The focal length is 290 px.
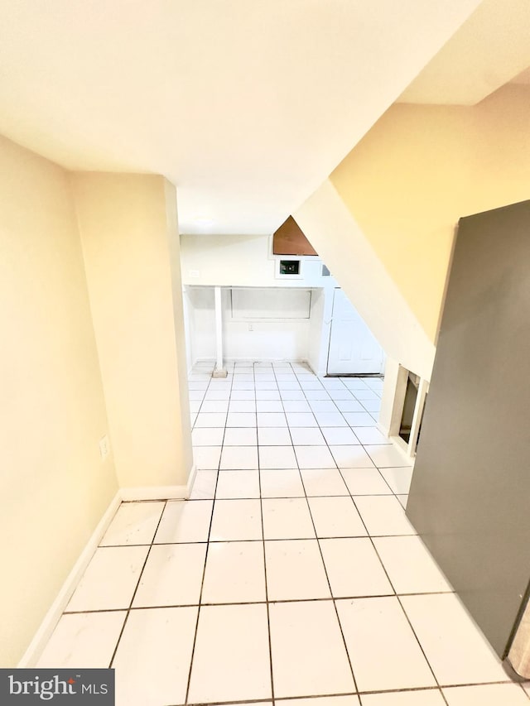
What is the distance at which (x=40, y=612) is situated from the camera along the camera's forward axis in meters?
1.15

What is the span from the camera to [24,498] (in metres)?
1.07

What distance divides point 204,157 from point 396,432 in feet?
8.26

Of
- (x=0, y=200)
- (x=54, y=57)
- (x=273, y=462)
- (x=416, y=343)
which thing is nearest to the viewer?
(x=54, y=57)

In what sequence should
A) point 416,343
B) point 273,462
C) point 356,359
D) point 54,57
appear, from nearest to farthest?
point 54,57, point 416,343, point 273,462, point 356,359

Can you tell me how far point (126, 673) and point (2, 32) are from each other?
1862 mm

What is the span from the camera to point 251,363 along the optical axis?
468cm

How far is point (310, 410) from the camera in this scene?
3131 millimetres

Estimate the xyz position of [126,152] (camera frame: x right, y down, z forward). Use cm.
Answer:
(-53, -77, 112)

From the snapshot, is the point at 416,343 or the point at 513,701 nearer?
the point at 513,701

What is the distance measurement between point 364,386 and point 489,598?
2759 millimetres

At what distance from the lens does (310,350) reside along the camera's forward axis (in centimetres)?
462

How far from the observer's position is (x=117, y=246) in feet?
4.75

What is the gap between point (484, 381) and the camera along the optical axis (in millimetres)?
1194

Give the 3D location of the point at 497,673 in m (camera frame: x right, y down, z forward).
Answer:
(0.89, 1.23, 1.11)

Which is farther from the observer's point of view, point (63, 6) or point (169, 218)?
point (169, 218)

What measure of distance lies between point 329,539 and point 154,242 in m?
1.86

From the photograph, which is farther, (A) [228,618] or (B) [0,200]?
(A) [228,618]

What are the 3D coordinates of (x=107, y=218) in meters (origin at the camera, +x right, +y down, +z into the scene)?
(-0.77, -0.66, 1.41)

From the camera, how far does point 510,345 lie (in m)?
1.09

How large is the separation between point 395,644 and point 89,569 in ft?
4.73

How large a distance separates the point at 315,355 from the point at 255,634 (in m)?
3.33

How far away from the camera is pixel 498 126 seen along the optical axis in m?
1.31
